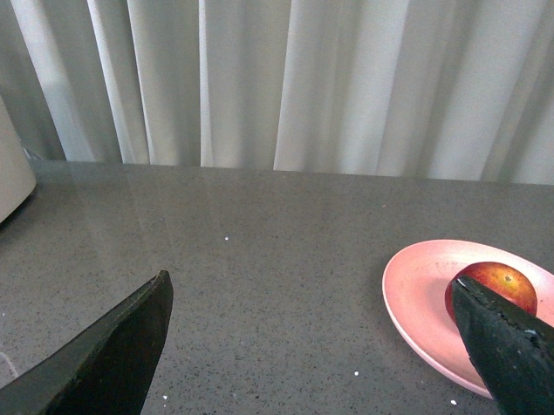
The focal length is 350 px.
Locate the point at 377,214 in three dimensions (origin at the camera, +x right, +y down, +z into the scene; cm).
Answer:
(16.9, 1.1, 58.5)

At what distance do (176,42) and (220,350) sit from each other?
52.7 centimetres

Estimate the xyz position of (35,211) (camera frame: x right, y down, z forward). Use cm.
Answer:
(-41.6, 0.7, 59.4)

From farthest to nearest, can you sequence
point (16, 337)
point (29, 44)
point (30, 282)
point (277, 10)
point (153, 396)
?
point (29, 44)
point (277, 10)
point (30, 282)
point (16, 337)
point (153, 396)

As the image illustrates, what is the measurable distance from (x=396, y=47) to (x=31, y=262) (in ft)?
2.101

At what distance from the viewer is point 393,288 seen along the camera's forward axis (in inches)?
16.28

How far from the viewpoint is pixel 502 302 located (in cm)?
8.4

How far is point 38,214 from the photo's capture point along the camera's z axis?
58.5 cm

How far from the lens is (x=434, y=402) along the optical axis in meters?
0.312

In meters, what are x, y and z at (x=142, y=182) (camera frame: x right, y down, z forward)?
(-0.265, -0.049, 0.686)

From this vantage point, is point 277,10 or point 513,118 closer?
point 277,10

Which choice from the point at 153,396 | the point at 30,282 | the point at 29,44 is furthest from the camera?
the point at 29,44

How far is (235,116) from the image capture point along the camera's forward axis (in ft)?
2.200

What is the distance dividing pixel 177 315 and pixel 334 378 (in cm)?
18.7

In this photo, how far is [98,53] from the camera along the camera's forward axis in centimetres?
64.7

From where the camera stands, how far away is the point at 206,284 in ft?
1.444

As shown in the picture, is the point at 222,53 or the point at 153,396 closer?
the point at 153,396

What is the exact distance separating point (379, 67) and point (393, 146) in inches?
6.17

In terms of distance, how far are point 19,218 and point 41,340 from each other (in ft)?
0.983

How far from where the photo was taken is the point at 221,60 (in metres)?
0.602

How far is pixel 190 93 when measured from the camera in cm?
67.3

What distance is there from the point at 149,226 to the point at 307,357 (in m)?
0.334

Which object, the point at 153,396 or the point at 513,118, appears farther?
the point at 513,118
